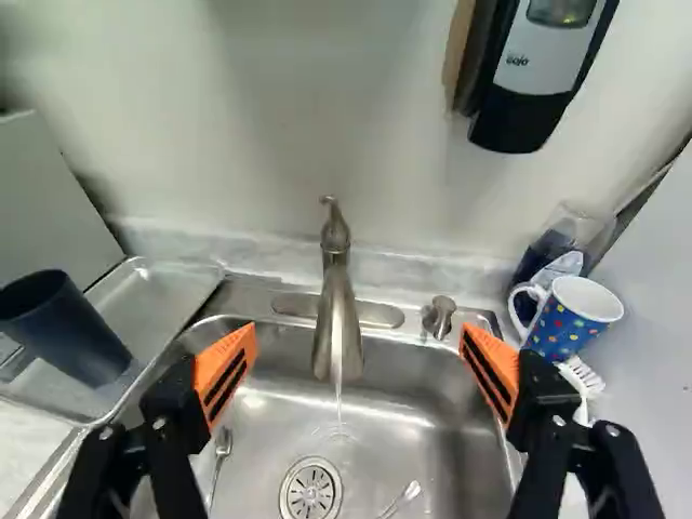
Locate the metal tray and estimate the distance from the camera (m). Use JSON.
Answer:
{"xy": [173, 297], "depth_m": 0.507}

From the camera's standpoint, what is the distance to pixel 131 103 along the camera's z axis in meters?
0.41

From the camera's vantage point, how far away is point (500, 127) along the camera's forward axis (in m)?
0.28

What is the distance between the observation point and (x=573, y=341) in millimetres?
360

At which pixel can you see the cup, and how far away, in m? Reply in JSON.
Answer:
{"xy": [69, 329], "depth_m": 0.310}

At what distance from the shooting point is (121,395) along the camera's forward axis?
14.08 inches

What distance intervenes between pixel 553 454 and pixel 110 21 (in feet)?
2.09

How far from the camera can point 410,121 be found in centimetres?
37.4

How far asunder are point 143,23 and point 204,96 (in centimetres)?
10.9

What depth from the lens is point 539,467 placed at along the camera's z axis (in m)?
0.09

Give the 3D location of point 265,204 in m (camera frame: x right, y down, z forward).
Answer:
(-0.175, -0.127, 0.502)

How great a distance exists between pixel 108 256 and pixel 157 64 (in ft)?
1.25

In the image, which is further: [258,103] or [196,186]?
[196,186]

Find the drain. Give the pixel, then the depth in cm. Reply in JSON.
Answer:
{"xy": [311, 492], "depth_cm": 45.5}

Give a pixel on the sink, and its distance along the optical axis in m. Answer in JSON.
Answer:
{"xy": [433, 416], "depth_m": 0.518}

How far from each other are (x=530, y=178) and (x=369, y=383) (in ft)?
1.53

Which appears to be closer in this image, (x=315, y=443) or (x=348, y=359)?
(x=348, y=359)

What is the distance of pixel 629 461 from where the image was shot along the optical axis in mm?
86

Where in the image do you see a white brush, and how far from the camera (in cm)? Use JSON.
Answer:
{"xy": [585, 380], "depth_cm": 35.3}

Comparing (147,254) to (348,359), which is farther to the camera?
(147,254)

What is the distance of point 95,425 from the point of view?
335 millimetres

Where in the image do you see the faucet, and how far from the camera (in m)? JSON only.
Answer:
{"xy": [336, 313], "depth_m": 0.249}

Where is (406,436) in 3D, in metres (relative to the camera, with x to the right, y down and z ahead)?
(0.101, 0.332, 0.514)
